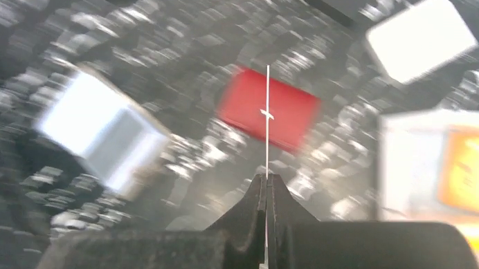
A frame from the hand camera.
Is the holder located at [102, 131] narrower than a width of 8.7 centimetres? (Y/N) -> N
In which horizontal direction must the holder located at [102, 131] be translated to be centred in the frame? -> right
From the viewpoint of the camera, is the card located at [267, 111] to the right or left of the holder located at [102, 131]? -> right
